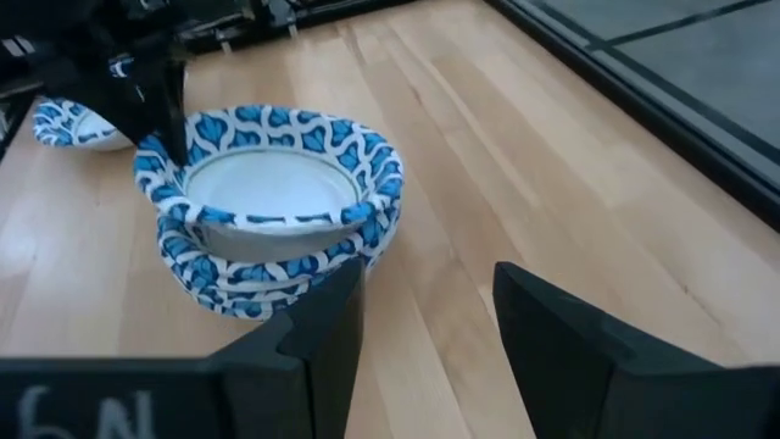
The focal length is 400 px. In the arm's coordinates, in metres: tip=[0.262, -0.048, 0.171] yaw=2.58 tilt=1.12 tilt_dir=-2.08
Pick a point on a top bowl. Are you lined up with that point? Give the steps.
Top bowl: pixel (262, 183)
Going straight down, the gripper lands: below the picture
Offset right in the picture ≈ -0.127 m
Offset up in the picture ≈ 0.176 m
Picture right, in the arm's axes = (cos(yaw), sin(yaw)) = (cos(2.58), sin(2.58)) = (-0.846, 0.533)
Picture up, in the arm's axes = (-sin(yaw), cos(yaw)) = (-0.533, -0.846)
Move = offset right × picture right + offset up × picture up = -0.127 × (-0.846, 0.533) + 0.176 × (-0.533, -0.846) = (0.014, -0.217) m
Target = tip + move = (0.262, -0.048) + (0.014, -0.217) = (0.276, -0.265) m
Distance to move = √(0.014² + (-0.217)²) = 0.217 m
Lined up (within 0.02 m)? 0.217 ≥ 0.02, so no
